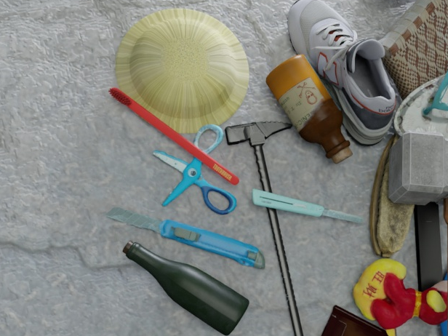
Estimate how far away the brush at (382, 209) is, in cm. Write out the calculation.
Edges: (397, 136), (386, 258)
True size across the line of sight ≈ 17.5 cm
Size in pixels = sqrt((397 - 386)^2 + (258 - 136)^2) = 122 px
Focal length ≈ 670 px
Depth = focal length * true size / size in pixels = 670 * 17.5 / 122 = 96.1 cm
